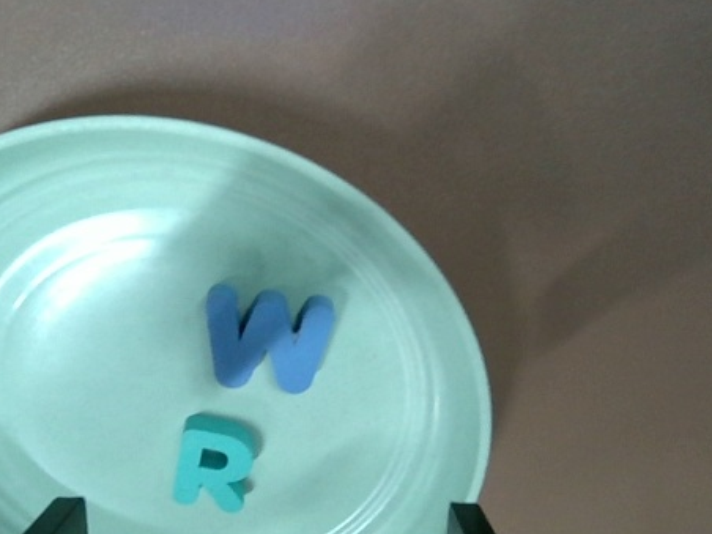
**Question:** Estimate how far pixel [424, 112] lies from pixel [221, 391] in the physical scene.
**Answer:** 10.8 centimetres

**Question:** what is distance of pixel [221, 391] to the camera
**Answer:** 19.8 centimetres

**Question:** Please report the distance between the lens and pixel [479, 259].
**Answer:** 18.9 centimetres

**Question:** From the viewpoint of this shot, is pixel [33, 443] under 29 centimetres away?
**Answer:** Yep

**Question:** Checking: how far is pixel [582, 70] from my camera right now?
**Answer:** 17.1 centimetres

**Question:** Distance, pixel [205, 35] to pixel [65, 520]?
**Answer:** 12.5 centimetres

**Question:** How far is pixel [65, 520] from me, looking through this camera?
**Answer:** 12.9 centimetres

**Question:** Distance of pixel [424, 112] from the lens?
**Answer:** 17.2 centimetres

